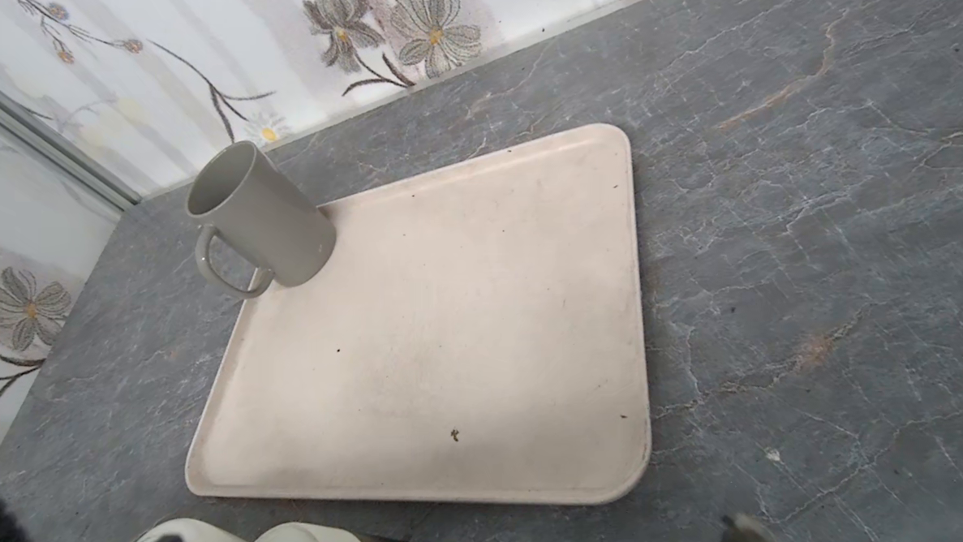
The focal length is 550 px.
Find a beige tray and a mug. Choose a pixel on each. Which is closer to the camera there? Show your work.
Beige tray: pixel (444, 372), depth: about 39.6 cm
Mug: pixel (249, 206), depth: about 46.2 cm
Comparison: 39.6 < 46.2
Answer: beige tray
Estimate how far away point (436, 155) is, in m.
0.540
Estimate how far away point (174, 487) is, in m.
0.478
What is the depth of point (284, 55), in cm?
66.7
